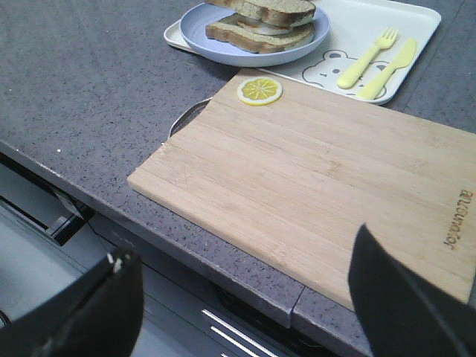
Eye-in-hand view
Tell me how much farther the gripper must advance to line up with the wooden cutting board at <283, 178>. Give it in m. around 0.256m
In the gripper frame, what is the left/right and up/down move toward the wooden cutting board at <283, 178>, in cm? 4.5cm right, 7.1cm down
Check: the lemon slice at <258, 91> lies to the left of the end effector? nope
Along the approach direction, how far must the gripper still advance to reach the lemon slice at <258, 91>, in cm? around 38.2cm
